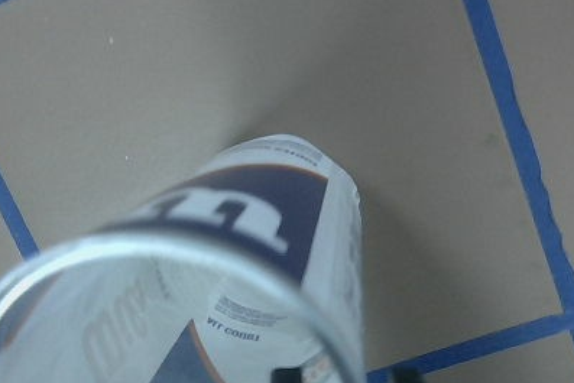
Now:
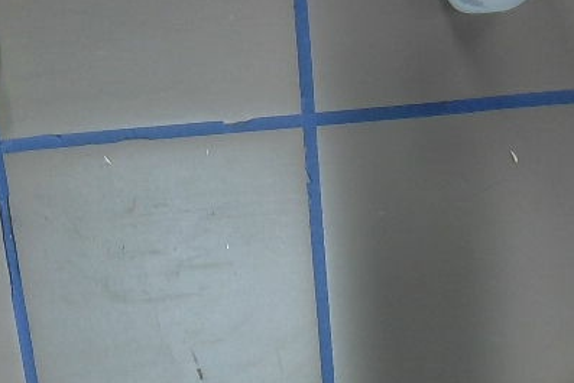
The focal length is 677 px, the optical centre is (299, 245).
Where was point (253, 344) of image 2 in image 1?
out of view
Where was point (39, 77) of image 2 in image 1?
out of view
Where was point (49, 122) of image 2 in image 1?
out of view
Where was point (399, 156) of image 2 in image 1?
out of view
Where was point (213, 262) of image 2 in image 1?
out of view
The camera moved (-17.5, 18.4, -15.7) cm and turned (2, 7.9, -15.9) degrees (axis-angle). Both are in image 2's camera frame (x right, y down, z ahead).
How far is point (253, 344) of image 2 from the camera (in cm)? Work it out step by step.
Same point in image 1: out of view, so can't triangulate
Depth ≈ 53.5 cm
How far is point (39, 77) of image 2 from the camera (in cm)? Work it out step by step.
Same point in image 1: out of view, so can't triangulate
Depth ≈ 49.9 cm
